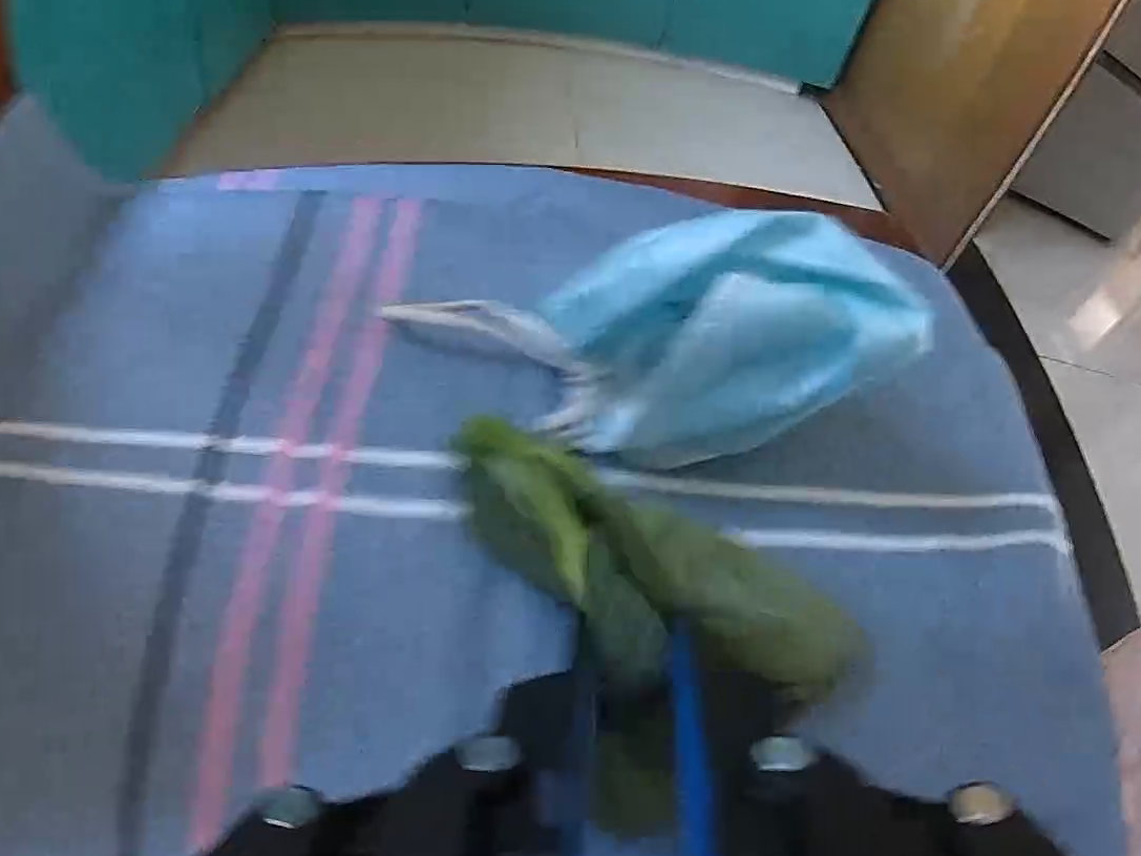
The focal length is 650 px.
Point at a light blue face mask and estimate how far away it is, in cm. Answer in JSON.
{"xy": [741, 342], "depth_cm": 11.5}
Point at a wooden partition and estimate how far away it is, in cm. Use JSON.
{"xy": [1004, 6], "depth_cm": 72.4}
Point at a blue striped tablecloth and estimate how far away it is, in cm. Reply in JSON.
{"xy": [132, 447], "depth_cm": 12.7}
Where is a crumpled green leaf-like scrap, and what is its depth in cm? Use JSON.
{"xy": [657, 563], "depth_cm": 12.3}
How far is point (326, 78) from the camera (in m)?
0.950
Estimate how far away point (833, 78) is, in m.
1.248
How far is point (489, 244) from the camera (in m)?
0.173
